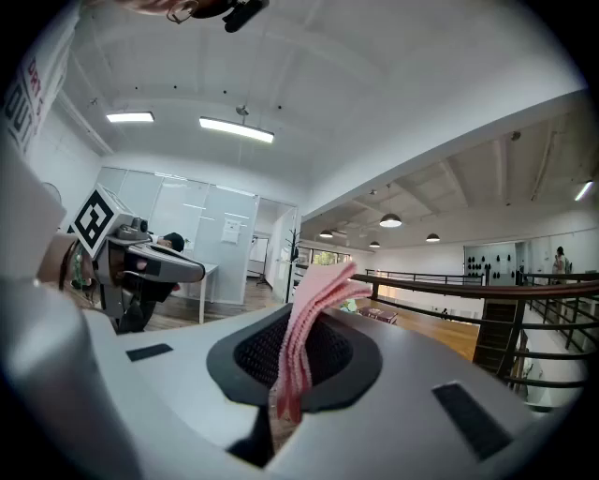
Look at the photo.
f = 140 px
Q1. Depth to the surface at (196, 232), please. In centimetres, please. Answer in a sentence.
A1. The depth of the surface at (196, 232) is 232.2 cm.

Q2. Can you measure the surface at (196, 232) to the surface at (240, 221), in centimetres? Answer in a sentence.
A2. The distance of the surface at (196, 232) from the surface at (240, 221) is about 87.2 cm.

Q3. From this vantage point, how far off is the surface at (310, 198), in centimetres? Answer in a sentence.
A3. The surface at (310, 198) appears at a camera distance of 305.2 cm.

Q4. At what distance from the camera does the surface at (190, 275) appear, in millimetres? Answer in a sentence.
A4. In this image, the depth of the surface at (190, 275) is roughly 171 mm.

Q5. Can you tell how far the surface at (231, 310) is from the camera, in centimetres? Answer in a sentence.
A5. The estimated depth of the surface at (231, 310) from the camera is 219.5 cm.

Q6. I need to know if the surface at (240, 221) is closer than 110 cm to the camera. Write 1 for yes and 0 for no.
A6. 0

